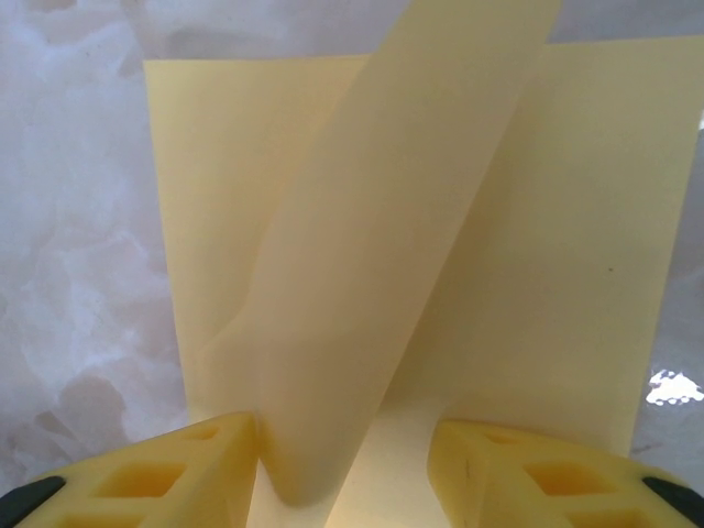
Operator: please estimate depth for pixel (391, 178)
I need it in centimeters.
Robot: about 6.6 cm
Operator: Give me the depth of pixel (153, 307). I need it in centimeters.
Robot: about 9.6 cm
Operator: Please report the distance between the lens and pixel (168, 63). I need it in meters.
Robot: about 0.079 m
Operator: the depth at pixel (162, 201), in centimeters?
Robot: about 8.8 cm
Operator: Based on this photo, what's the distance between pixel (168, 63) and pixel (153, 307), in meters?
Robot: about 0.050 m
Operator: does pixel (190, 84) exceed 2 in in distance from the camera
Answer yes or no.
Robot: yes
